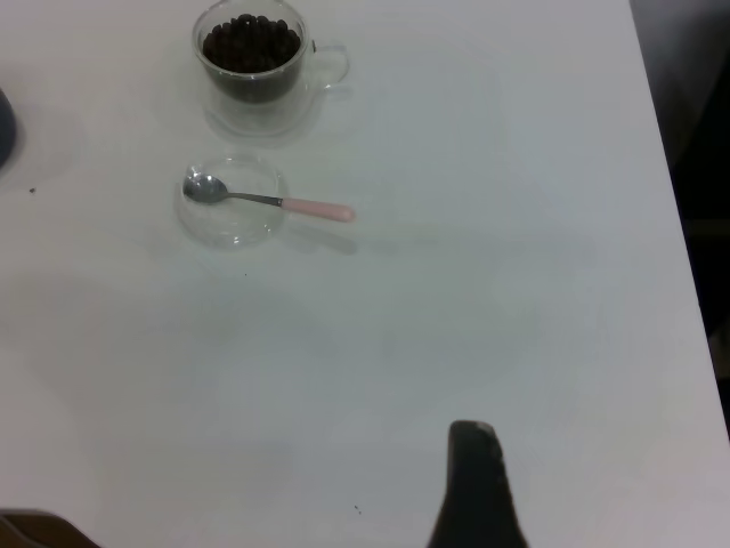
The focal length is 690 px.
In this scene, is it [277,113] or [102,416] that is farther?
[277,113]

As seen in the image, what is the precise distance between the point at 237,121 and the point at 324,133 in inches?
2.85

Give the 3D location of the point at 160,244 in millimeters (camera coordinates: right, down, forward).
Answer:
(-151, -27, 528)

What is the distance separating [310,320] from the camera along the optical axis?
0.503 metres

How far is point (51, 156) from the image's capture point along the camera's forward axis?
56.3 centimetres

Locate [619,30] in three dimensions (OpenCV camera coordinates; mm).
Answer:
(243, -233, 653)

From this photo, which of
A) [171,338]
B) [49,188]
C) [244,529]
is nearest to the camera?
[244,529]

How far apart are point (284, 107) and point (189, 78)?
0.095m

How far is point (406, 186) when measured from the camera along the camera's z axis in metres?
0.562

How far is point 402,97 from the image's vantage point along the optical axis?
60.7cm

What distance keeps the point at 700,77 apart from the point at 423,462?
2.568 feet

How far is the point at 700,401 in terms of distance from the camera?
0.483m

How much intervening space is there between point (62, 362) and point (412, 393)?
0.242 meters

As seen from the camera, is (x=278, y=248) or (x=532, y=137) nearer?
(x=278, y=248)

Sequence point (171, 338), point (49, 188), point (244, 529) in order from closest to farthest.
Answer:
point (244, 529)
point (171, 338)
point (49, 188)

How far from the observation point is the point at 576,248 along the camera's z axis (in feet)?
1.769

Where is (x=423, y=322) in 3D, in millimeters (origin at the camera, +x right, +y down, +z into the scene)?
(47, 31, 505)

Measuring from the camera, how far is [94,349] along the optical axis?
1.595 ft

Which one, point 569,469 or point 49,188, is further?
point 49,188

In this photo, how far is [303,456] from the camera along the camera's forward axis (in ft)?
1.497

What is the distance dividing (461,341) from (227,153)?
0.246 m

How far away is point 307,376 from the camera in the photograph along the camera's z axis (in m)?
0.482

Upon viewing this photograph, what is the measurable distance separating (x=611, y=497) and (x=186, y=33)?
1.697ft
